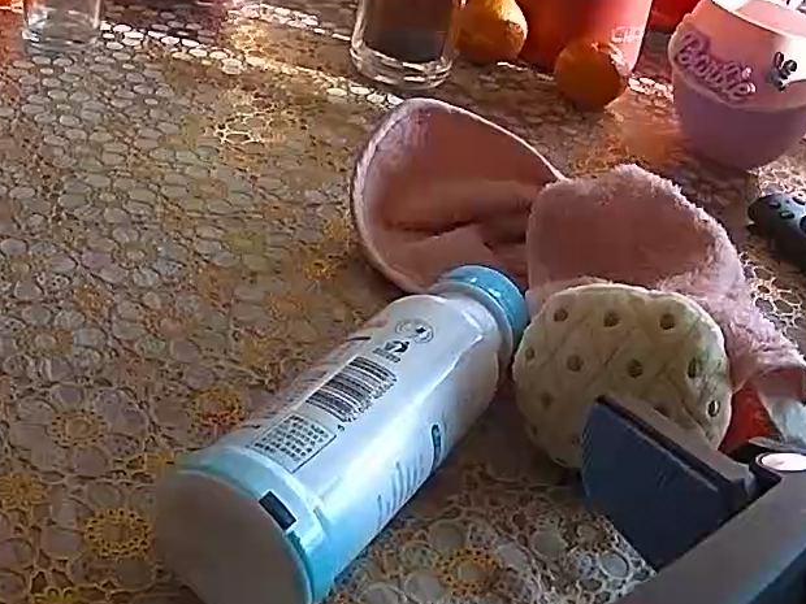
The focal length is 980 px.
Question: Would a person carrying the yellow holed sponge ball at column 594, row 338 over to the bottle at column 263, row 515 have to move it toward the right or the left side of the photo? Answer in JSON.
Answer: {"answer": "left"}

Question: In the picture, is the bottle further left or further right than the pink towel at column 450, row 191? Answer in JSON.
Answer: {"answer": "left"}

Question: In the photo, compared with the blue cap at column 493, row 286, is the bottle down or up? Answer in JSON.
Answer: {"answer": "down"}

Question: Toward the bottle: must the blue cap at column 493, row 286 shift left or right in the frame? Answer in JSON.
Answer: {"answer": "left"}

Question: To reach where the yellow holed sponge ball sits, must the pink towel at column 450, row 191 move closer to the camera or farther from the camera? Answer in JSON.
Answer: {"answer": "closer"}

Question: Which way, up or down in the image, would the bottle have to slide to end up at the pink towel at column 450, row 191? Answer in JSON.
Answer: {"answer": "up"}

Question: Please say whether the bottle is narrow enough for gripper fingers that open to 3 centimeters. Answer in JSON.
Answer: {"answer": false}

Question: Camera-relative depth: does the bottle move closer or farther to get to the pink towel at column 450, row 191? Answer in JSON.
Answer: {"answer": "farther"}

